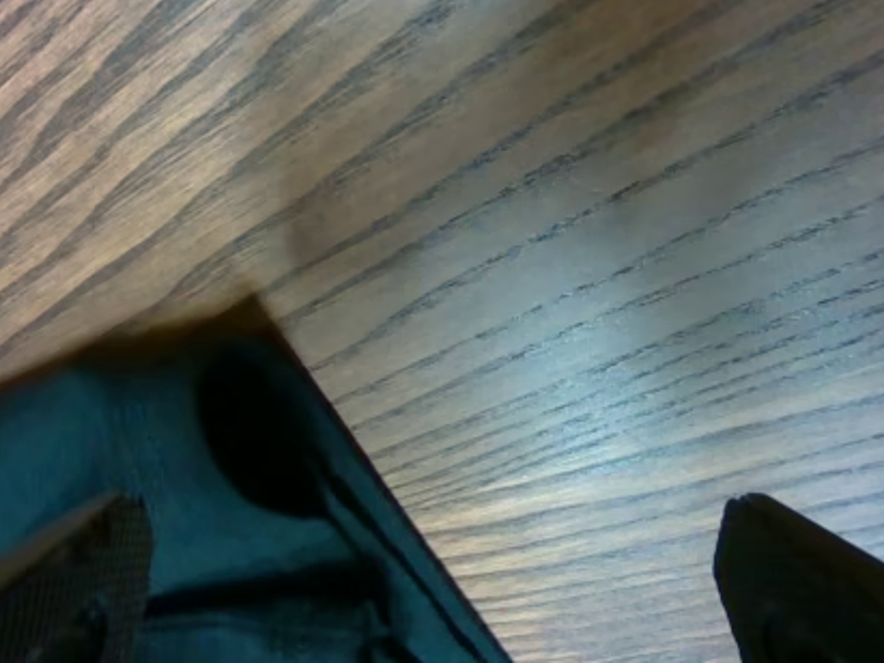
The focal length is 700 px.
horizontal and vertical gripper correction for the fabric @ 297,573 - 1.3 inches to the left; 2.6 inches down
gripper advance to level with the fabric @ 297,573 - 2.1 inches
